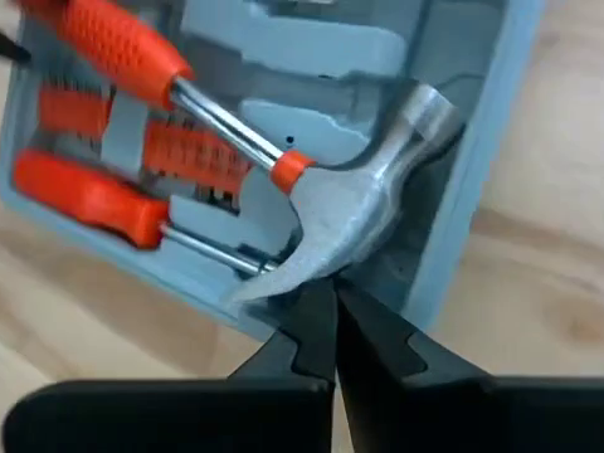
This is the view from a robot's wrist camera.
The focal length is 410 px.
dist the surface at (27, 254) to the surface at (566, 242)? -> 24.9 cm.
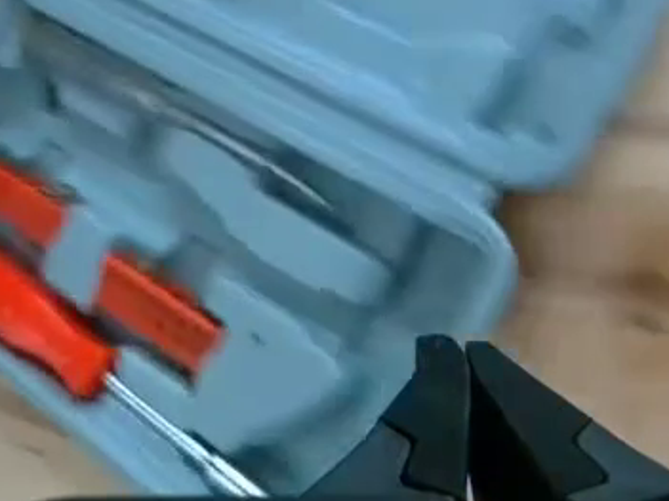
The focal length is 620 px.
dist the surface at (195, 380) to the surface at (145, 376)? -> 1.8 cm.
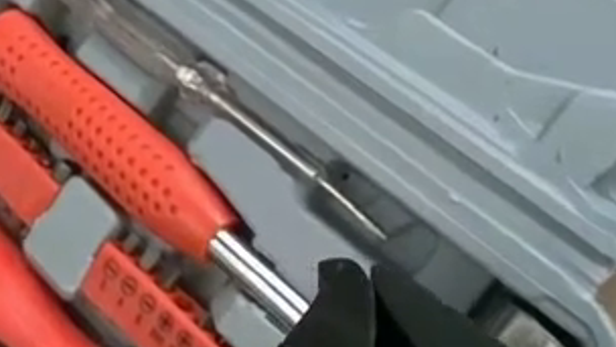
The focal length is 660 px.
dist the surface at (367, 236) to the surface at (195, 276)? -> 5.1 cm.
